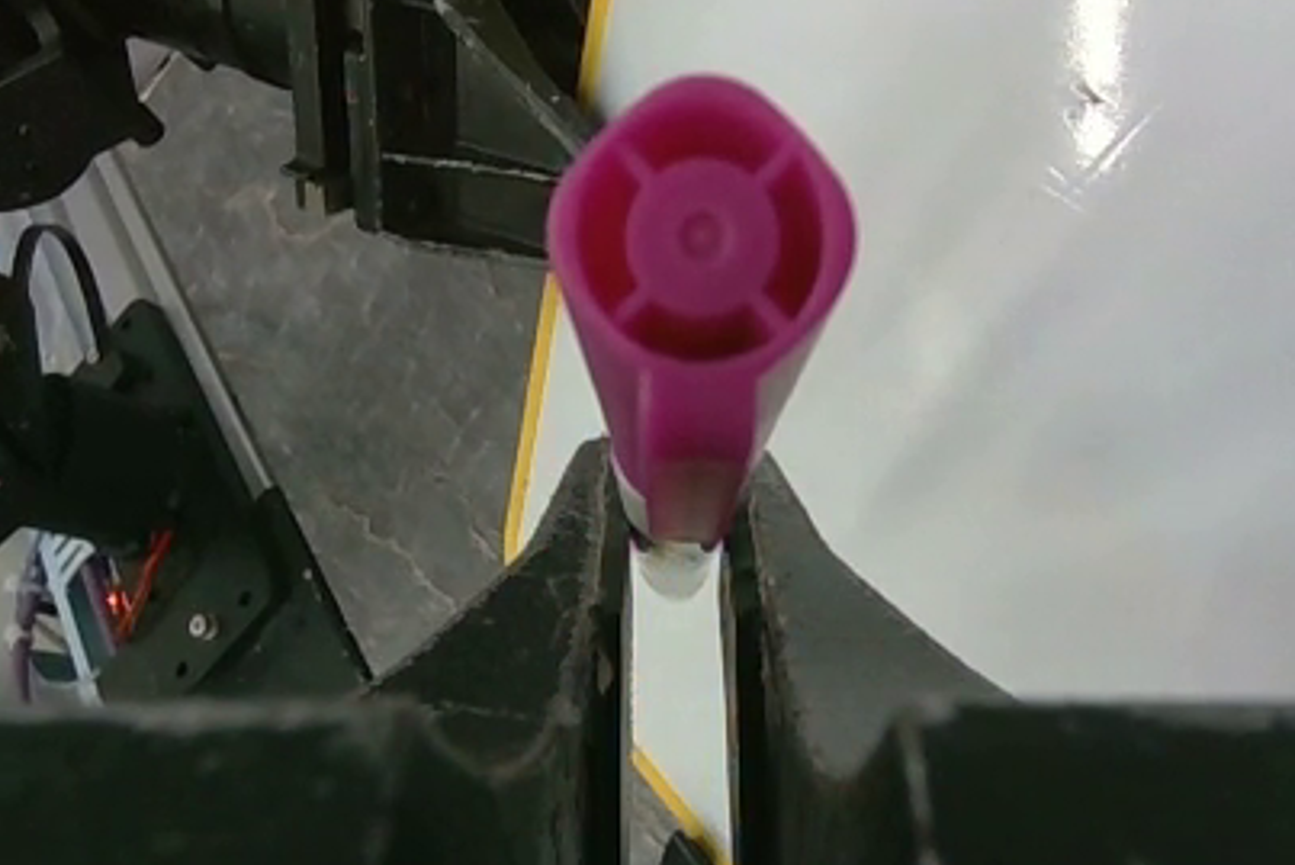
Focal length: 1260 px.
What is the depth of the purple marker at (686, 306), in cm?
5.8
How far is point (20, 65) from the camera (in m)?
0.340
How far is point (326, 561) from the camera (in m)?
0.490
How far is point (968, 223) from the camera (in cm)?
23.3
